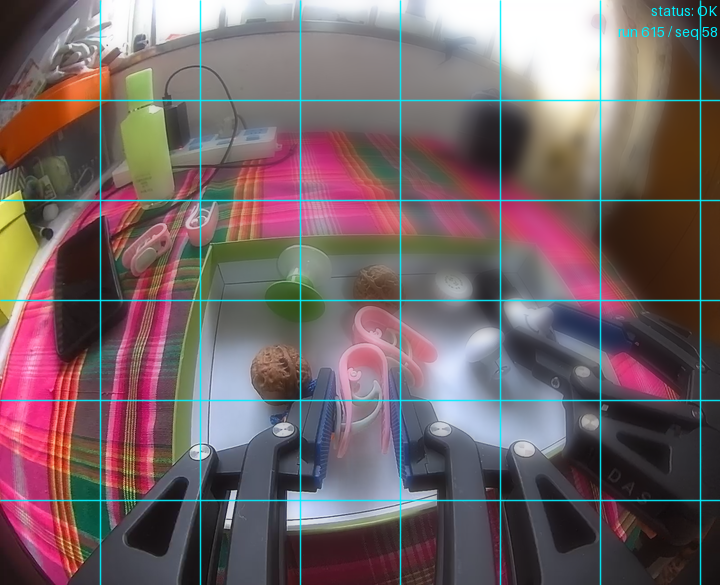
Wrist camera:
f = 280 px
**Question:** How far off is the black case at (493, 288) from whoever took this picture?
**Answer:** approximately 17.5 centimetres

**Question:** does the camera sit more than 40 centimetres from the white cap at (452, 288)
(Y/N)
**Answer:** N

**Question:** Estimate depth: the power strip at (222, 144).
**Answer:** approximately 28.5 centimetres

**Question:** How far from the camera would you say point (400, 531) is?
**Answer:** approximately 9.6 centimetres

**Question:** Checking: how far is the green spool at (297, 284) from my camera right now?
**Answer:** approximately 13.5 centimetres

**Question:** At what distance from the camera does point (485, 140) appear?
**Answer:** approximately 32.3 centimetres

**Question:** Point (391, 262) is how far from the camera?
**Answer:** approximately 18.1 centimetres

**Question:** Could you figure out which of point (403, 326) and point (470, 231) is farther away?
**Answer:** point (470, 231)

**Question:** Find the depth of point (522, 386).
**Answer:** approximately 14.9 centimetres

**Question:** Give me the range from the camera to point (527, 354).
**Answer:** approximately 11.8 centimetres

